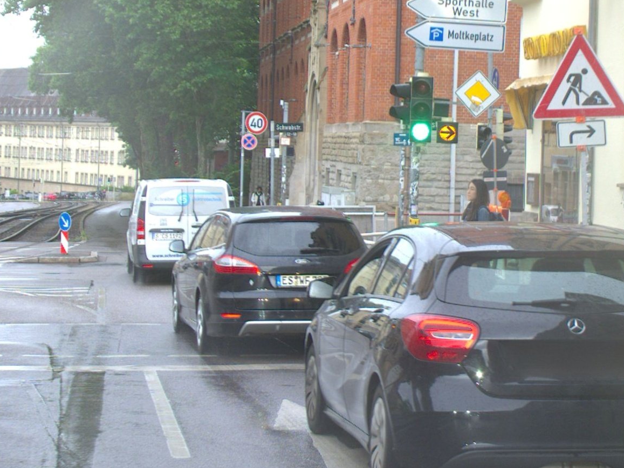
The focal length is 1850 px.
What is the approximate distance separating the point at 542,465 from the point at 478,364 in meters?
0.55

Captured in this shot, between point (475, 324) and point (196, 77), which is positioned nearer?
point (475, 324)

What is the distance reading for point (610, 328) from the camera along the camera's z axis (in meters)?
8.71

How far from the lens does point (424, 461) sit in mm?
8737

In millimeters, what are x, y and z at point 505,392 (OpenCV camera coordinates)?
(909, 740, 8727)

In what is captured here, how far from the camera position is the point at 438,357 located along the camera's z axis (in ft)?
28.7

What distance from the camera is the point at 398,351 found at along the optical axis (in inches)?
347

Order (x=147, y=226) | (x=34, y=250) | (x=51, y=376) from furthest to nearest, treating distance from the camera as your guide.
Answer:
1. (x=34, y=250)
2. (x=147, y=226)
3. (x=51, y=376)

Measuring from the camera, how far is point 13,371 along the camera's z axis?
16635 millimetres

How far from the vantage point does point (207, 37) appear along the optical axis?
2830 inches

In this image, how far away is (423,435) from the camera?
8.68m

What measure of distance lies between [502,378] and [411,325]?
49 centimetres

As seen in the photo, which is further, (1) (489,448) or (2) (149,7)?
(2) (149,7)

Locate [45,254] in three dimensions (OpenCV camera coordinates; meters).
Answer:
(-5.84, 0.46, 40.52)

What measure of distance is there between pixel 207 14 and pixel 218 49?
8.71 ft

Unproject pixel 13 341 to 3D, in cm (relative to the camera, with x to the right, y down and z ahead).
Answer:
(-324, 115, 2001)

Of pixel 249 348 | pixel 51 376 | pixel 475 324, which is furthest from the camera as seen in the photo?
pixel 249 348

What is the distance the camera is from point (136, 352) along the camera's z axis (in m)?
18.8

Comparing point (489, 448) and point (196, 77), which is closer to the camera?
point (489, 448)

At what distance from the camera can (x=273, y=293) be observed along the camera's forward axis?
57.3ft

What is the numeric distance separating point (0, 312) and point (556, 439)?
1649 centimetres

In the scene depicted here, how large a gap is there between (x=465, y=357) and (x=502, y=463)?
53cm

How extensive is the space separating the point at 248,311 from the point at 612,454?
9.12 metres
